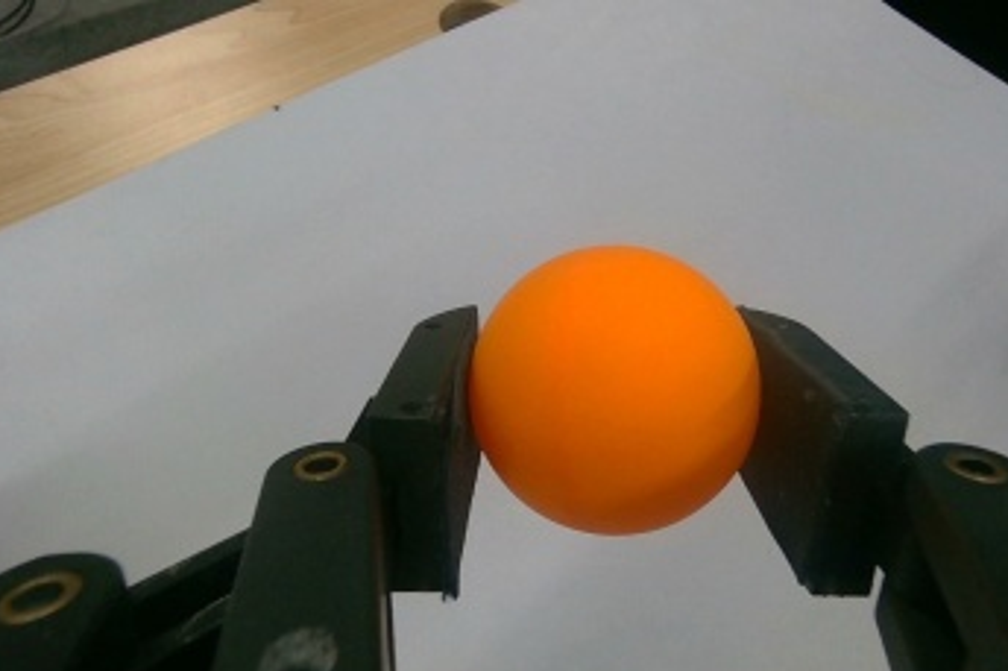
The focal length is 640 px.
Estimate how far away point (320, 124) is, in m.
0.32
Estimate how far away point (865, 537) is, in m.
0.08
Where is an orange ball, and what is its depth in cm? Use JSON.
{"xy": [613, 367], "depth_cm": 8.1}
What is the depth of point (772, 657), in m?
0.23
